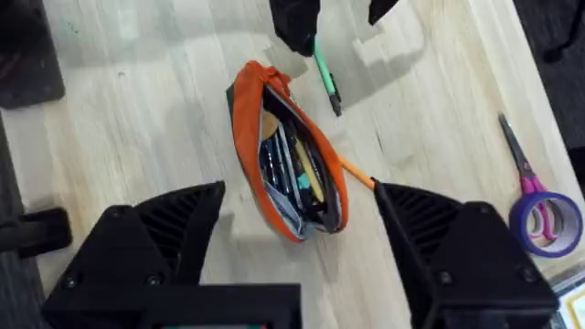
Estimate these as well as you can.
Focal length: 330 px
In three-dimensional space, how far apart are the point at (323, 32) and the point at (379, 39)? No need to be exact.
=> approx 9 cm
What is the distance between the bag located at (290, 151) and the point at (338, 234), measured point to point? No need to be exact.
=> Approximately 13 cm.
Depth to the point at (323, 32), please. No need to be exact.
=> The depth is 49 cm.
